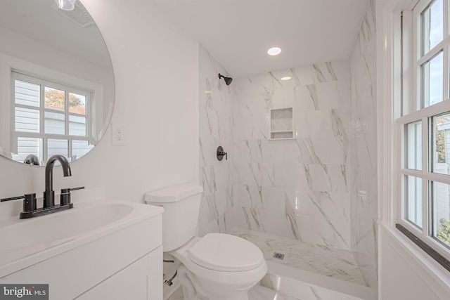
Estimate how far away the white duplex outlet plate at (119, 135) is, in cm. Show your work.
Edge pixels: (118, 123), (118, 145)
Actual size ≈ 13.3 cm
Size in pixels = 145 - 123 = 22 px
Focal length ≈ 180 px
Distance = focal length · actual size / size in pixels = 180 · 13.3 / 22 = 108.8 cm
